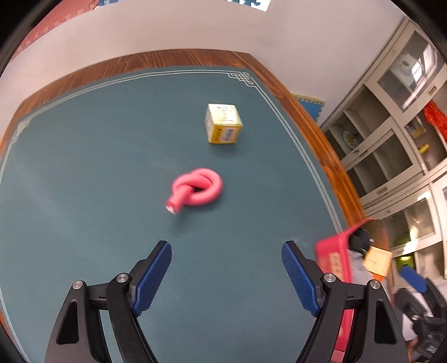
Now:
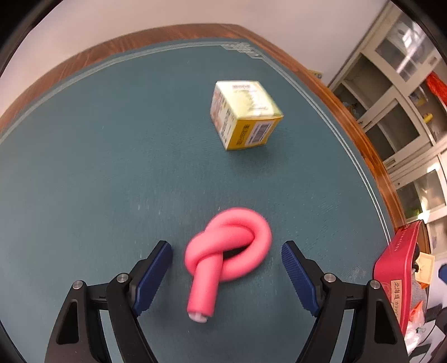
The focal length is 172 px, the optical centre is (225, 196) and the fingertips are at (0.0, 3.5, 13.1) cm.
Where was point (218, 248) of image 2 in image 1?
[189, 183]
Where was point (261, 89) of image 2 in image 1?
[234, 109]
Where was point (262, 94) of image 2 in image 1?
[233, 112]
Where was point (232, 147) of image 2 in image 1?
[213, 142]
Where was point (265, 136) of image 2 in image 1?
[233, 137]
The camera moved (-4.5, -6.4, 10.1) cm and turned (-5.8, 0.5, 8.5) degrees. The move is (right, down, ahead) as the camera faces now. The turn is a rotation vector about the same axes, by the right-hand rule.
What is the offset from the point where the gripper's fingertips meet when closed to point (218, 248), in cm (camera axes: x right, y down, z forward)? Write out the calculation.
Same point in image 1: (189, 183)
Lens distortion: small
With the camera's turn undone = (189, 183) rotated by (5.8, -0.5, -8.5) degrees = (184, 171)
Shift in y = 171 − 248 = -77 px
Pixels from centre = 171 − 196 = -25 px
Depth = (focal length × move down − pixels from centre × move ahead) / shift = (172 × (-6.4) − (-25) × 10.1) / (-77) = (-1100.8 − (-252.5)) / (-77) = -848.3 / (-77) = 11.0 cm
Right of the camera ≈ -0.5 cm
Down from the camera ≈ 3.5 cm
From the fingertips = (right, down, depth) − fingertips = (-0.5, 3.5, 11.0) − (0.0, 3.5, 13.1) = (-0.5, 0.0, -2.1) cm
Between the fingers? yes
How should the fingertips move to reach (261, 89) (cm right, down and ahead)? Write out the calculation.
Same point in image 1: (234, 109)
Lens distortion: too large to triangulate
Estimated depth ≈ 14.0 cm
Right of the camera ≈ 3.4 cm
Down from the camera ≈ -10.2 cm
From the fingertips = (right, down, depth) − fingertips = (3.4, -10.2, 14.0) − (0.0, 3.5, 13.1) = (3.4, -13.7, 0.9) cm
Between the fingers? no
